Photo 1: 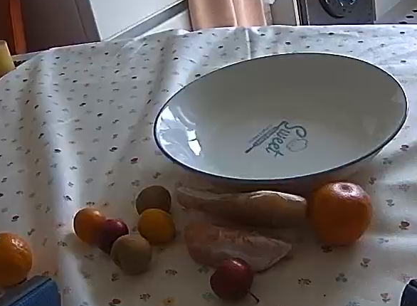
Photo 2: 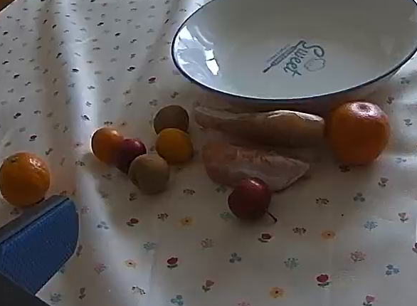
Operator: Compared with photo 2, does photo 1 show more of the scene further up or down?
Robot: up
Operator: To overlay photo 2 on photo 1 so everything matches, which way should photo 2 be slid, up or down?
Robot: down
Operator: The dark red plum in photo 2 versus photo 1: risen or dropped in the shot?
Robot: risen
